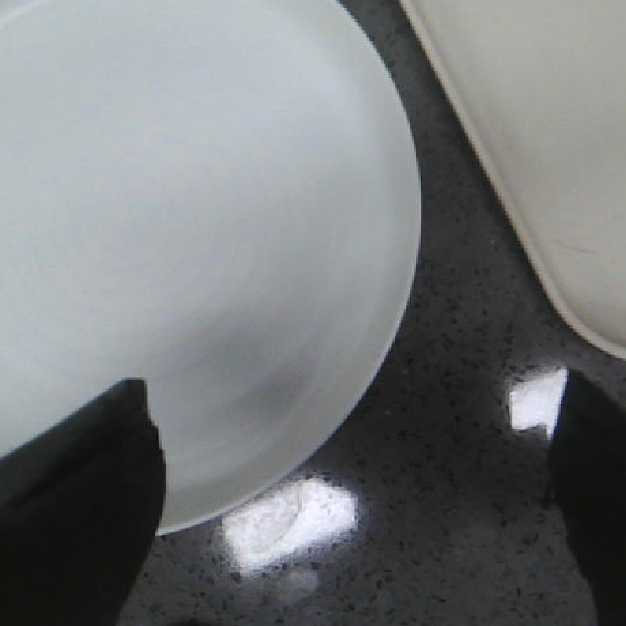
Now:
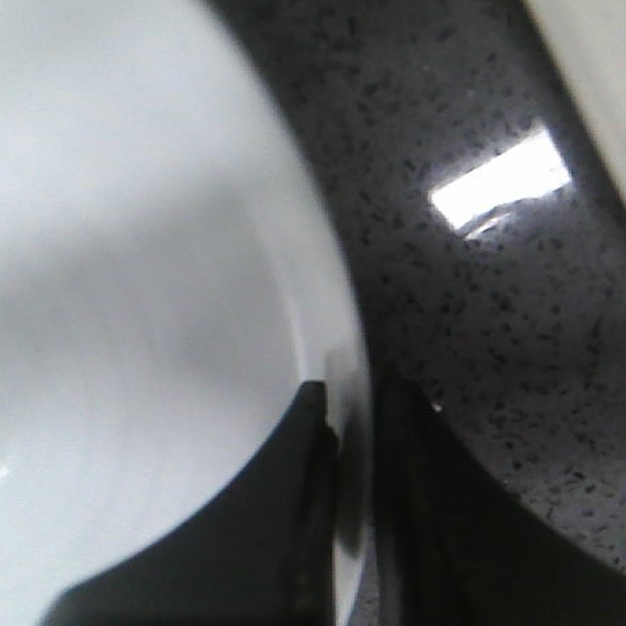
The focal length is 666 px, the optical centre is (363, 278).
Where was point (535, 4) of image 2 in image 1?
[480, 140]
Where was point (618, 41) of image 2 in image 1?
[524, 161]
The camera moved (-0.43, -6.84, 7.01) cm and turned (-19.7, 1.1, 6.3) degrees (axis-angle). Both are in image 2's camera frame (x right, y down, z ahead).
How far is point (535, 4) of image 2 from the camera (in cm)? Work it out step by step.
In image 1: (480, 140)
Lens distortion: small
Without the rotation = (480, 140) rotated by (19.7, -1.1, -6.3) degrees = (451, -141)
Shift in y = -141 - 4 = -145 px
Pixels from centre = -141 - 278 = -419 px
Depth = (focal length × move down - pixels from centre × move ahead) / shift = (666 × (-6.84) - (-419) × 7.01) / (-145) = (-4555.44 - (-2937.19)) / (-145) = -1618.25 / (-145) = 11.2 cm
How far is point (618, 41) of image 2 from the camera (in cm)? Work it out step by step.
In image 1: (524, 161)
Lens distortion: small
Without the rotation = (524, 161) rotated by (19.7, -1.1, -6.3) degrees = (502, -120)
Shift in y = -120 - 41 = -161 px
Pixels from centre = -120 - 278 = -398 px
Depth = (focal length × move down - pixels from centre × move ahead) / shift = (666 × (-6.84) - (-398) × 7.01) / (-161) = (-4555.44 - (-2789.98)) / (-161) = -1765.46 / (-161) = 11.0 cm
